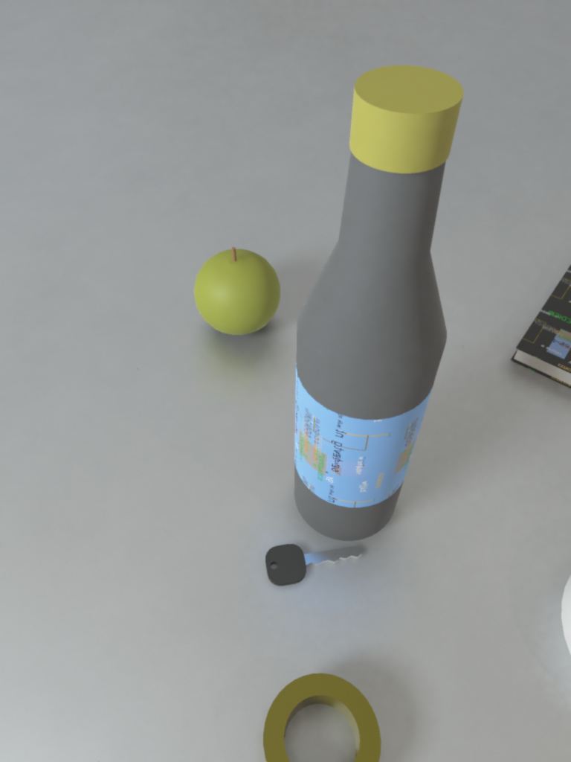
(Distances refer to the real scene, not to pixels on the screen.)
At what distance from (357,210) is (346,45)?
694 millimetres

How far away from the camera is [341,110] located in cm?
63.9

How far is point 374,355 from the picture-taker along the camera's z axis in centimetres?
20.7

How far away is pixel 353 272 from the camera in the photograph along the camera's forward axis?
0.640 ft

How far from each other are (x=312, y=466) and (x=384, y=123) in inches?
6.47

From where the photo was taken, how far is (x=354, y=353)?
0.208 metres

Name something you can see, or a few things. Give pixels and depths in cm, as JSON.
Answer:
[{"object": "bottle", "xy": [375, 308], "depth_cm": 19.8}]

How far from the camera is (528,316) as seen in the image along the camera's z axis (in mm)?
431

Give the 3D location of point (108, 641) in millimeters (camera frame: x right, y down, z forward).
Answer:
(-88, 129, 286)

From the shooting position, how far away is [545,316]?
0.412m

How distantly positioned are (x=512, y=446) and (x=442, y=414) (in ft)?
0.153

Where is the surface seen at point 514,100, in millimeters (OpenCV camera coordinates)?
(259, -319, 653)

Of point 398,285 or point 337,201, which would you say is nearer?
point 398,285

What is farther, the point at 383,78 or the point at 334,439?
the point at 334,439

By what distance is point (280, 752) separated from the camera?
0.240 metres

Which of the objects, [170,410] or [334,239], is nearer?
[170,410]

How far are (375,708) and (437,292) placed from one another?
0.634 ft

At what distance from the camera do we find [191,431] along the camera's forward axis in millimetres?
366
